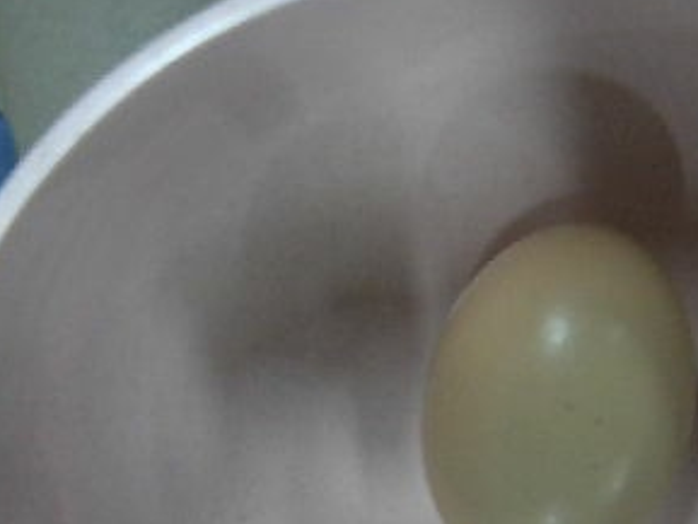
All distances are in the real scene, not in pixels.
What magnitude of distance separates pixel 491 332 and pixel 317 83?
42 millimetres

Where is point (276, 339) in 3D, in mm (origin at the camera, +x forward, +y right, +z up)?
(183, -11, -12)

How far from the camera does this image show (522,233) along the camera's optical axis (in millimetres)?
178

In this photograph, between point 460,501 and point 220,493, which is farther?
point 220,493

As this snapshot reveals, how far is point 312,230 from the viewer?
0.177 m

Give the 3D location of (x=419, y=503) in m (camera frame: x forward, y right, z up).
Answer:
(0.194, 0.012, -0.042)

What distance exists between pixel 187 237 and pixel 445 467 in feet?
0.164

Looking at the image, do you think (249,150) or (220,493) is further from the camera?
(220,493)

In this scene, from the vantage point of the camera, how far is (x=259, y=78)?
149 mm

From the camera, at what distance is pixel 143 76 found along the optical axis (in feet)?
0.446

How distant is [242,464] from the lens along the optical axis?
18.7 centimetres

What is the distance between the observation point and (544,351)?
153 mm

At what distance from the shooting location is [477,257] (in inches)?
7.11

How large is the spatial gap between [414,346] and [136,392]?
44 mm

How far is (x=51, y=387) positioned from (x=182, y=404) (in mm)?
23

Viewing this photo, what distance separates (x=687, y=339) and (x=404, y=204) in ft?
0.161

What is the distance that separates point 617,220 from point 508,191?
18 millimetres

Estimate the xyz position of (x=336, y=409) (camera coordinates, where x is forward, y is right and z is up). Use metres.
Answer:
(0.190, -0.002, -0.025)

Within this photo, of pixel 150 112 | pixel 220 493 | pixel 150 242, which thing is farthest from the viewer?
pixel 220 493

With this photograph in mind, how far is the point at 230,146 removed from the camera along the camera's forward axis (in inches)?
6.29

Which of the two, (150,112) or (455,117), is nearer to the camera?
(150,112)

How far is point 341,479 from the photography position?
0.193 m

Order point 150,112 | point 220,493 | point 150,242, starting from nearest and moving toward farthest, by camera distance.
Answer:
1. point 150,112
2. point 150,242
3. point 220,493
